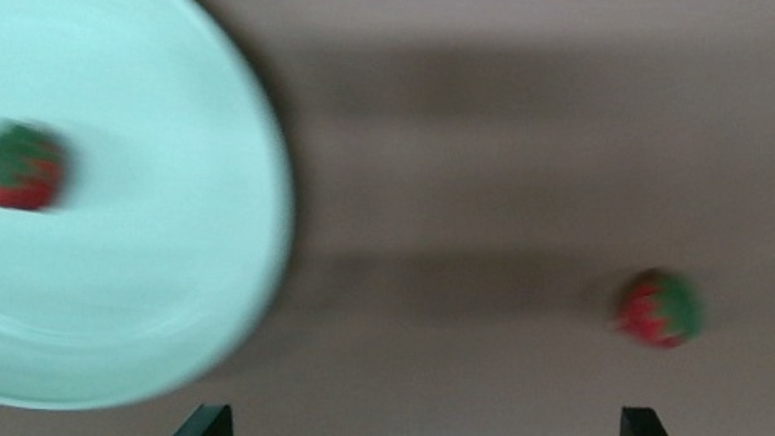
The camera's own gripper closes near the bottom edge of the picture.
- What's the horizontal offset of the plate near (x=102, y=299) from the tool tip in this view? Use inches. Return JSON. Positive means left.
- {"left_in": 5.8}
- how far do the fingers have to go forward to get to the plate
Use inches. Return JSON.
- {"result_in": 4.6}
